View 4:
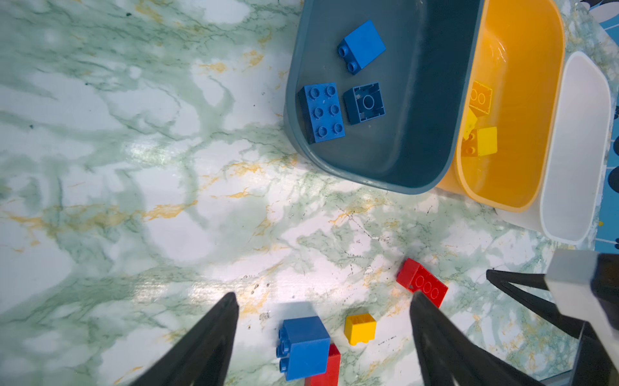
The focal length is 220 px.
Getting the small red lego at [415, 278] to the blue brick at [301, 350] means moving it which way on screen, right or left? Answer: left
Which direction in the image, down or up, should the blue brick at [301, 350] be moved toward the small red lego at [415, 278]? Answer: up
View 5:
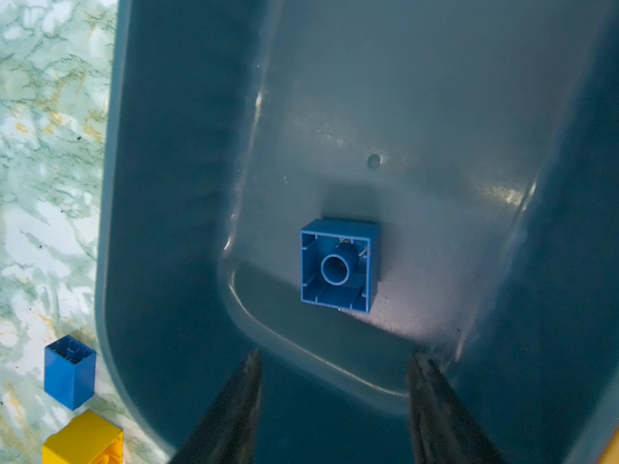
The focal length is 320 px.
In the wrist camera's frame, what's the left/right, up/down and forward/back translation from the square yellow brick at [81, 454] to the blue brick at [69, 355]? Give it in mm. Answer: left: 16, up: 62, forward: 8
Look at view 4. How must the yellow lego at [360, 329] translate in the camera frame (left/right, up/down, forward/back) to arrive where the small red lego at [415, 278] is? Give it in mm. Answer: right: 70, up: 44, forward: 21
